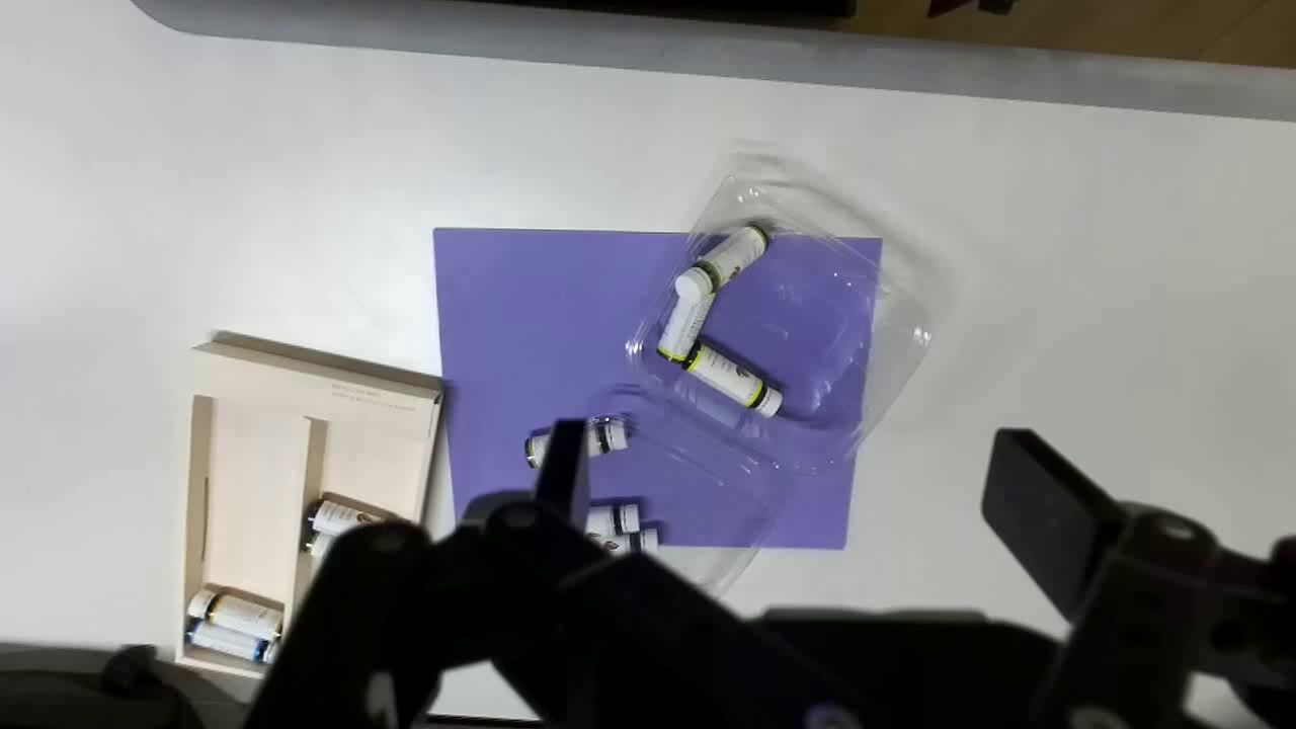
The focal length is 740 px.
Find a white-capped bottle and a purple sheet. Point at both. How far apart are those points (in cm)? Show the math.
White-capped bottle: at (709, 366), depth: about 54.9 cm
Purple sheet: at (542, 290), depth: about 55.5 cm
Difference in the image plane: about 13.7 cm
Depth difference = 55.5 - 54.9 = 0.6 cm
Distance = sqrt(difference in the image plane^2 + depth difference^2) = sqrt(13.7^2 + 0.6^2) = 13.7 cm
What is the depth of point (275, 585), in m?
0.628
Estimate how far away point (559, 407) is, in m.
0.585
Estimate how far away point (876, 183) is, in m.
0.534
